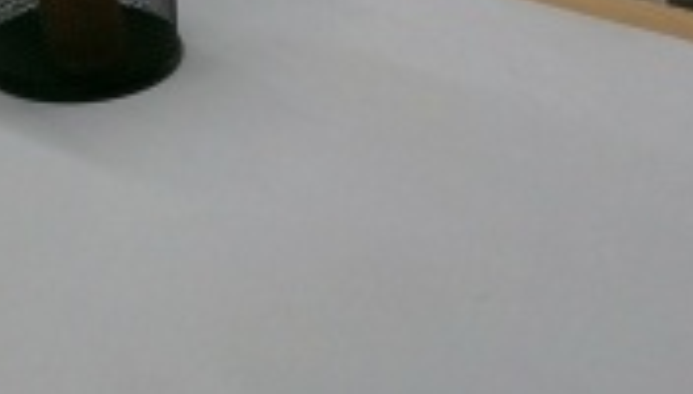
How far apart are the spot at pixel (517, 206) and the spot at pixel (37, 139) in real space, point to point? around 167 millimeters
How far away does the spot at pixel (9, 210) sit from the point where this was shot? around 261 millimeters
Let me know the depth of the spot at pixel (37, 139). around 296 millimeters
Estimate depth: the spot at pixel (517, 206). around 283 millimeters
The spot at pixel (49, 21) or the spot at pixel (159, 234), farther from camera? the spot at pixel (49, 21)
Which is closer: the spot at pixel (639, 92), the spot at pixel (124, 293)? the spot at pixel (124, 293)
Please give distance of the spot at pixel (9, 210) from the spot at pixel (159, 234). around 49 millimeters
